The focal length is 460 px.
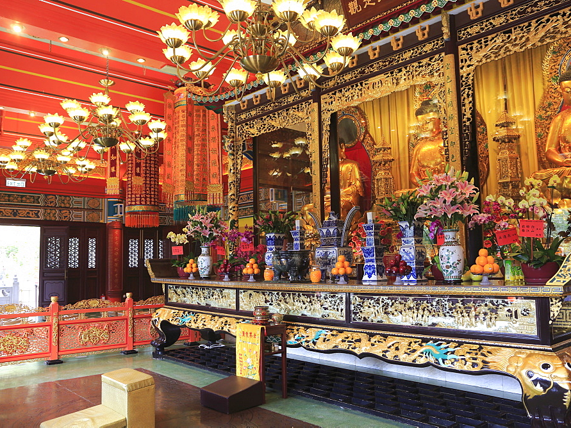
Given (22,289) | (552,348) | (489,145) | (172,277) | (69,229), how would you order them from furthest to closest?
(22,289)
(69,229)
(172,277)
(489,145)
(552,348)

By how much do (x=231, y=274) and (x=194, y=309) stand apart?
0.56 metres

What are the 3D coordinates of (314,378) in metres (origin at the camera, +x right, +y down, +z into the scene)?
(0.27, 1.49, 4.15)

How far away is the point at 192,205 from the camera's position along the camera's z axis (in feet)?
22.1

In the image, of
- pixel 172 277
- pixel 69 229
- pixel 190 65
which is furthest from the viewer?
pixel 69 229

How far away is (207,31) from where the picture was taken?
588 cm

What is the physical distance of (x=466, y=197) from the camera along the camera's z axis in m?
3.11

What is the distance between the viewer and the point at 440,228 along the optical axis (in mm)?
3241

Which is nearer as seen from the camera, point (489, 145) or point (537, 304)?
point (537, 304)

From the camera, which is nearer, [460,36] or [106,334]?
[460,36]

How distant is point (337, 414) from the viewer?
3.23 meters

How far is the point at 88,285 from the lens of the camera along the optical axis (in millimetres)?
11820

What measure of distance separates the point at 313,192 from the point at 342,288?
7.03ft

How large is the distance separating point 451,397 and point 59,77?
6.63 meters

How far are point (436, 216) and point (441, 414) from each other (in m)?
1.28

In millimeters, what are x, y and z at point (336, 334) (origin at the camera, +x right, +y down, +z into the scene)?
(389, 924, 3536)

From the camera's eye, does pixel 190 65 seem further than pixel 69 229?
No

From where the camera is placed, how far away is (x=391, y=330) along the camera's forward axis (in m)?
3.21

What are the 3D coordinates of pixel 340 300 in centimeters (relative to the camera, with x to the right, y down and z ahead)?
(43, 67, 358)

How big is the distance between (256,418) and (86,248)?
33.0ft

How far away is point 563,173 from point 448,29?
1613 millimetres

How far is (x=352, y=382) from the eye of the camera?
390 centimetres

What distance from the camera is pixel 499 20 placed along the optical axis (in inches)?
152
